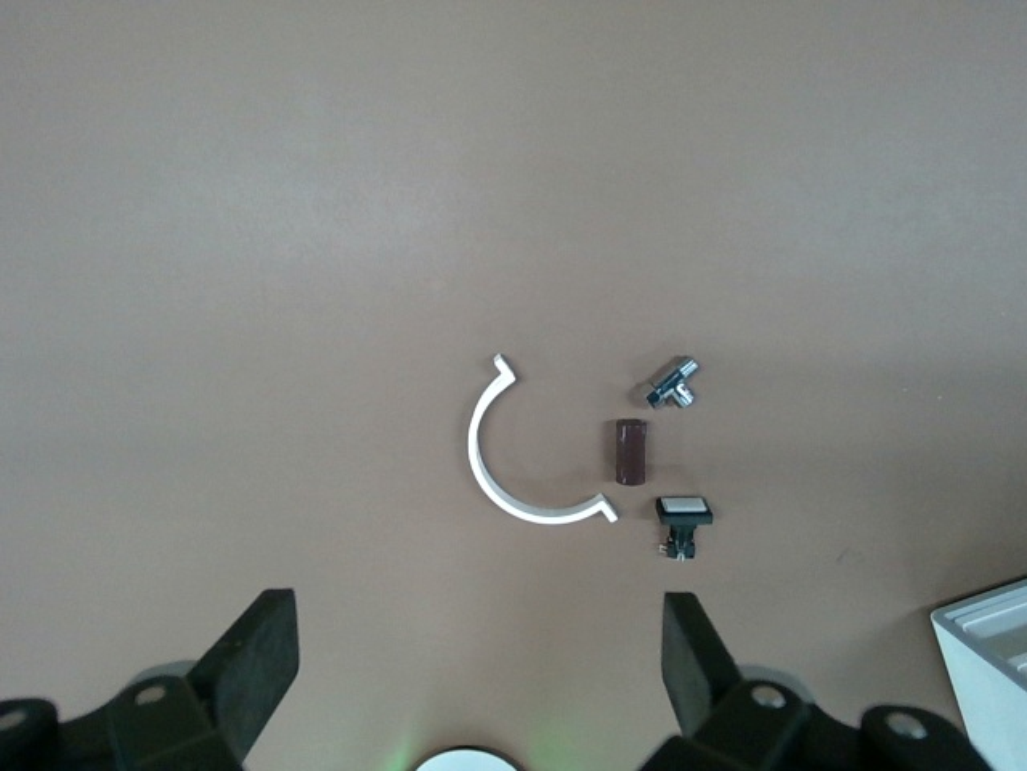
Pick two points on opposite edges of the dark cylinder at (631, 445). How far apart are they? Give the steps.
True size ≈ 6.3 cm
Opposite edges: (631, 420), (631, 484)
Size in the image = 484 − 420 = 64 px
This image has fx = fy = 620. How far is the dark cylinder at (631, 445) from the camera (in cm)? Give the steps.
Depth = focal length × true size ÷ size in the image = 620 × 6.3 ÷ 64 = 61.0 cm
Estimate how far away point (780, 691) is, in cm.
10.9
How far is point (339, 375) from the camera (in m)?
0.62
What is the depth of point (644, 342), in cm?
60.4
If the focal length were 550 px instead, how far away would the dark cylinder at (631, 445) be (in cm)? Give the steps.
Depth = focal length × true size ÷ size in the image = 550 × 6.3 ÷ 64 = 54.1 cm
